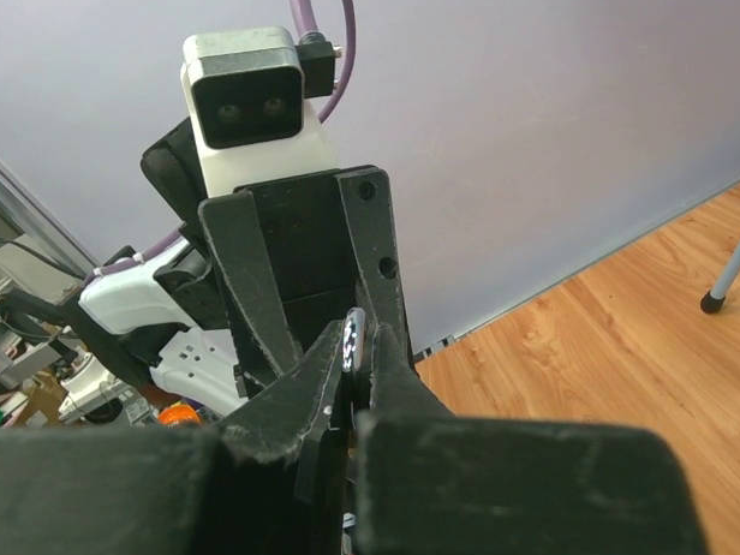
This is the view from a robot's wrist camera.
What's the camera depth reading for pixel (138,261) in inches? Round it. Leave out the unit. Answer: 18
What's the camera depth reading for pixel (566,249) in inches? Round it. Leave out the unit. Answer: 32
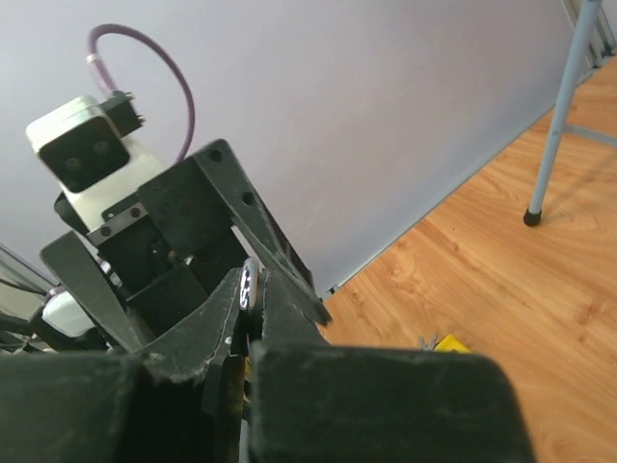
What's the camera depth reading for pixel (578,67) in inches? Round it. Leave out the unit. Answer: 17
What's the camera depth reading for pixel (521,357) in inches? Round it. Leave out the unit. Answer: 19
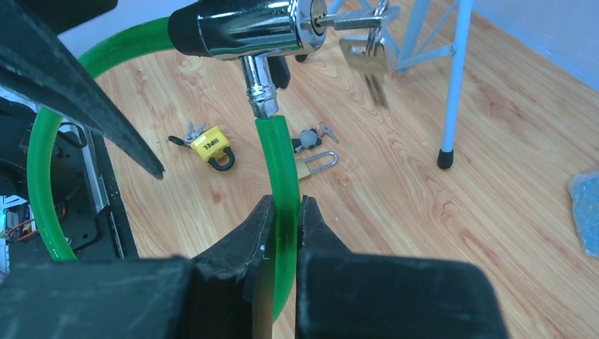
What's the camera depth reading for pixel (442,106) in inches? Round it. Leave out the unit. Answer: 19
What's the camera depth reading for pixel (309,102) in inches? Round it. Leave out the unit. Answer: 19
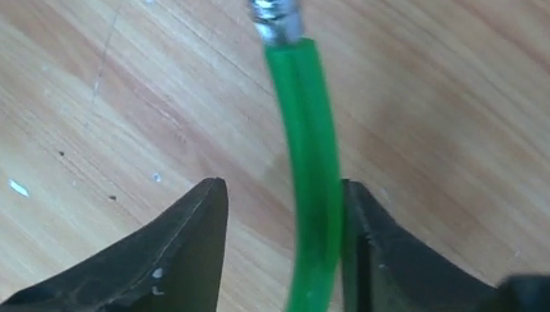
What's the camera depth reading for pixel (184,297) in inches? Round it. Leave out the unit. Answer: 4
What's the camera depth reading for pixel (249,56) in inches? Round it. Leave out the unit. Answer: 7
